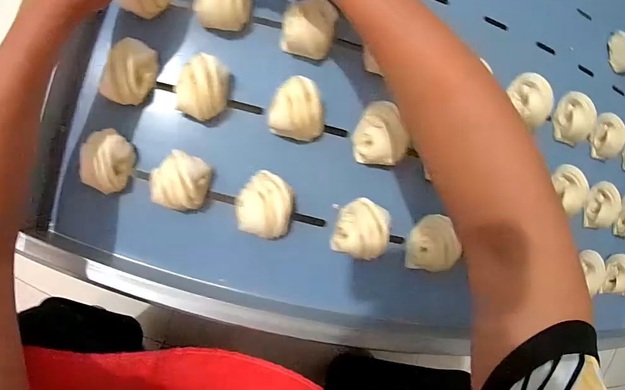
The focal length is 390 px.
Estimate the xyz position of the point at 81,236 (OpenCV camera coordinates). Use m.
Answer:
(-0.245, 0.052, 0.365)

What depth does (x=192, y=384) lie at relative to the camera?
0.345 metres

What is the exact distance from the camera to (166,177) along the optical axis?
33.4 centimetres

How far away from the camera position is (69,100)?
34.5 cm

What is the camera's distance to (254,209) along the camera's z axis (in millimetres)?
350

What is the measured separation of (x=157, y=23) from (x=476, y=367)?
0.426m

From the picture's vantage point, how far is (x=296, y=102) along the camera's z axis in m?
0.343

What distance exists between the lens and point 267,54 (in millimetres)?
388

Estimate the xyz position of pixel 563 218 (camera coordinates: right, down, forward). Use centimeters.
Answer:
(15.2, 1.9, 19.9)

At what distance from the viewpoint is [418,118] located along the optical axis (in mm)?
243

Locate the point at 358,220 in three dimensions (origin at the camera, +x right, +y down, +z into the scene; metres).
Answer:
(0.044, 0.024, 0.371)

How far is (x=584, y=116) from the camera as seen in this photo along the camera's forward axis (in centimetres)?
40.9

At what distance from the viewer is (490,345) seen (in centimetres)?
20.2
